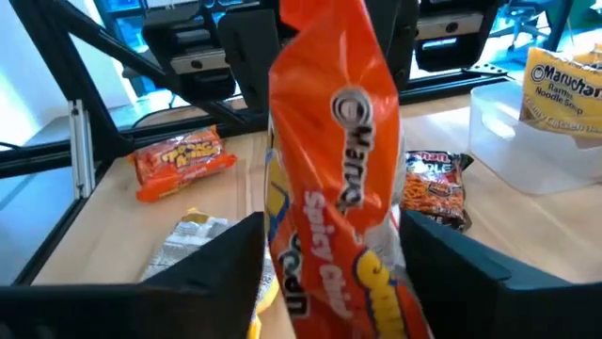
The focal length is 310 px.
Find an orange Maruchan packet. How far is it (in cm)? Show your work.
Pixel: (189, 156)
Edges: (138, 179), (220, 142)
Size in pixels = √((220 − 138)² + (179 − 142)²) = 90 px
Real size ≈ 12.2 cm
Depth = focal length × real size ÷ size in pixels = 310 × 12.2 ÷ 90 = 42.0 cm
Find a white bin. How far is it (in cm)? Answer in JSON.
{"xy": [536, 158], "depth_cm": 32.2}
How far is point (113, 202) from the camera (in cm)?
41.7
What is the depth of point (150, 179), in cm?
40.2
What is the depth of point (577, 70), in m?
0.316
